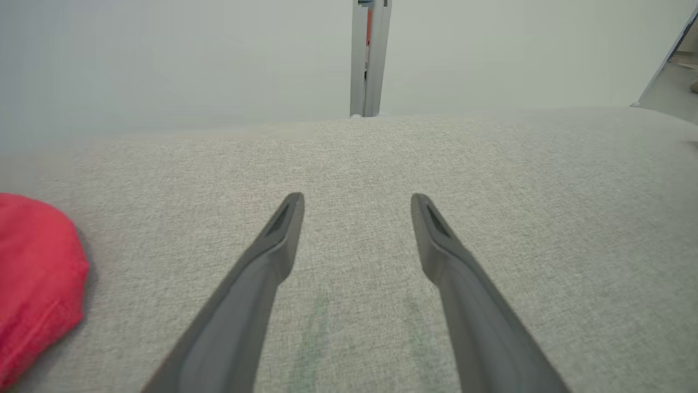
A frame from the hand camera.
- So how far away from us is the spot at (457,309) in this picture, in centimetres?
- 7.0 centimetres.
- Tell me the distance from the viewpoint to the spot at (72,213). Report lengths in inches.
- 7.3 inches.
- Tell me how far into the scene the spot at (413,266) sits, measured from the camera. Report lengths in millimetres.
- 159 millimetres.
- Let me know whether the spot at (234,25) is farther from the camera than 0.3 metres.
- Yep.
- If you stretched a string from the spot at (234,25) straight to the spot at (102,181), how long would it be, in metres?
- 0.386 metres.
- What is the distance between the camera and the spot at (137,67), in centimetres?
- 47.1 centimetres.
